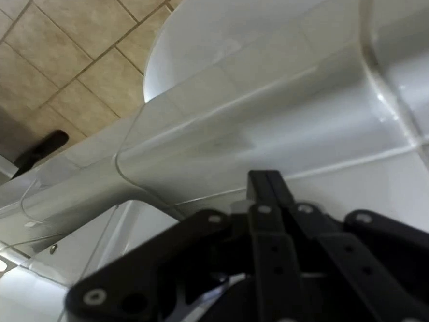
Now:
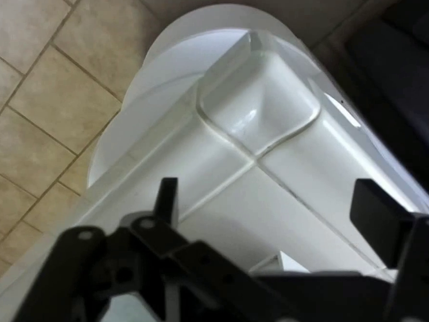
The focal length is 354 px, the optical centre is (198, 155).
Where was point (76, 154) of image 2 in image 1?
[137, 21]
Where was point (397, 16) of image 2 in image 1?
out of view
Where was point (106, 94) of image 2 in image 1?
out of view
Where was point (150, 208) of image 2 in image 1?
[232, 162]
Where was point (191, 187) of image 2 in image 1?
[299, 153]
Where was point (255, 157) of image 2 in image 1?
[422, 140]
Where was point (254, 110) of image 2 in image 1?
out of view
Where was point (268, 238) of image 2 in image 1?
hidden
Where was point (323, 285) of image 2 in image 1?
on the gripper
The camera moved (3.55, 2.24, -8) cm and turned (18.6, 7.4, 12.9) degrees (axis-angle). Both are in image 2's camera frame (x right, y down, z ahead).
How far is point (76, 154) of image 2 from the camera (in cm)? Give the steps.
Match in image 1: (137, 21)
Lens distortion: small
Without the rotation = (137, 21) rotated by (-18.6, -7.4, -12.9) degrees = (78, 160)
Disparity in y = 160 - 154 = 6 px, too small to triangulate
Depth ≈ 138.4 cm
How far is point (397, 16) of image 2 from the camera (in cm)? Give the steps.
Match in image 1: out of view, so can't triangulate
Depth ≈ 90.0 cm
